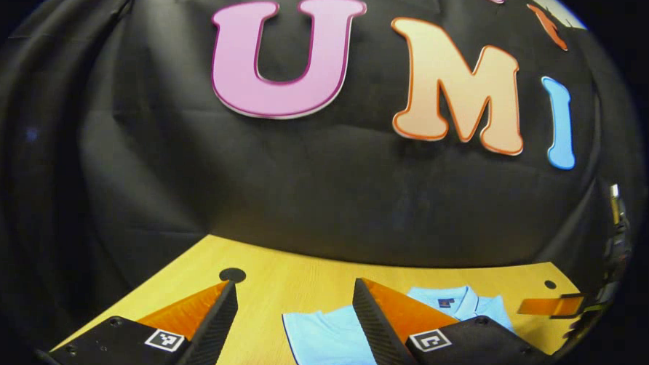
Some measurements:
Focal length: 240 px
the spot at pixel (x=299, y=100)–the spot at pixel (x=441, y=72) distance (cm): 28.6
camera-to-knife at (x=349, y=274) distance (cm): not in the image
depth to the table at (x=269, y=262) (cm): 44.0
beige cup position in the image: no beige cup in view
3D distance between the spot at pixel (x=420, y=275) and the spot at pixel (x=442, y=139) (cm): 32.4
